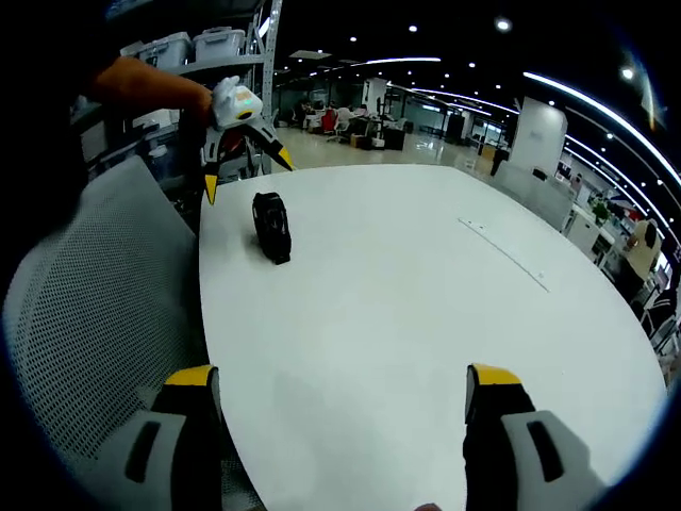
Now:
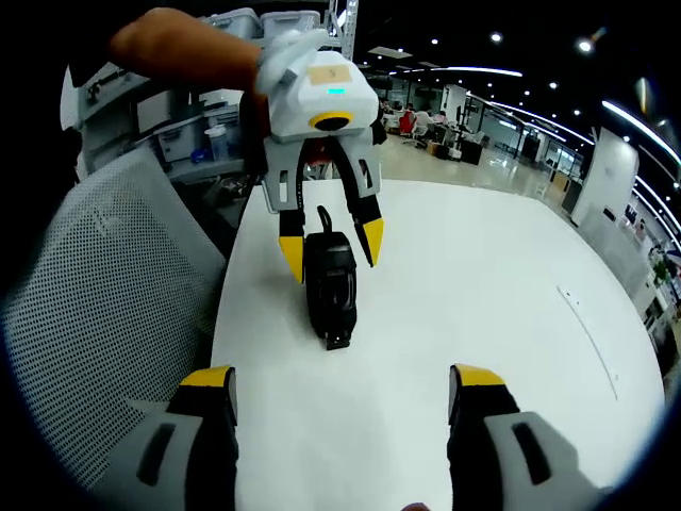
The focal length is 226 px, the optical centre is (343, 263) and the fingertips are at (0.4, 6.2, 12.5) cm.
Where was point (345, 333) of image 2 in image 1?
[285, 249]
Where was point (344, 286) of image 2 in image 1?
[279, 217]
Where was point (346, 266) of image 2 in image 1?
[279, 206]
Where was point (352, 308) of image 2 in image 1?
[288, 234]
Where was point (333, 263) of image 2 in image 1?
[271, 205]
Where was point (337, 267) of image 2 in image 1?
[274, 207]
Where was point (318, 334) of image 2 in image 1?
[269, 256]
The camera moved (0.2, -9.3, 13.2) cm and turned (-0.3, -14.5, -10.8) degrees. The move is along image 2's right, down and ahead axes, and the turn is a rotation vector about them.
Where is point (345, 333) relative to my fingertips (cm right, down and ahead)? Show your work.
In image 1: (285, 249)
Lens distortion: small
Corrected for the turn = (285, 249) rotated by (0.3, 14.5, 10.8) degrees = (347, 243)
Disparity in y = 243 - 333 = -90 px
Pixels from centre = 243 - 263 = -20 px
Depth = (focal length × move down - pixels from centre × move ahead) / disparity = (226 × (-9.3) - (-20) × 13.2) / (-90) = (-2101.8 - (-264)) / (-90) = -1837.8 / (-90) = 20.4 cm
Right of the camera ≈ 0.1 cm
Down from the camera ≈ 6.6 cm
Offset = (right, down, depth) - fingertips = (0.1, 6.6, 20.4) - (0.4, 6.2, 12.5) = (-0.3, 0.4, 7.9) cm
Between the fingers? no
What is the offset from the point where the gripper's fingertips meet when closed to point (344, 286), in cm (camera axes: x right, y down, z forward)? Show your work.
In image 1: (279, 217)
Lens distortion: small
Corrected for the turn = (279, 217) rotated by (0.3, 14.5, 10.8) degrees = (347, 212)
Disparity in y = 212 - 286 = -74 px
Pixels from centre = 212 - 263 = -51 px
Depth = (focal length × move down - pixels from centre × move ahead) / disparity = (226 × (-9.3) - (-51) × 13.2) / (-74) = (-2101.8 - (-673.2)) / (-74) = -1428.6 / (-74) = 19.3 cm
Right of the camera ≈ 0.0 cm
Down from the camera ≈ 2.1 cm
Offset = (right, down, depth) - fingertips = (0.0, 2.1, 19.3) - (0.4, 6.2, 12.5) = (-0.4, -4.1, 6.8) cm
Between the fingers? no
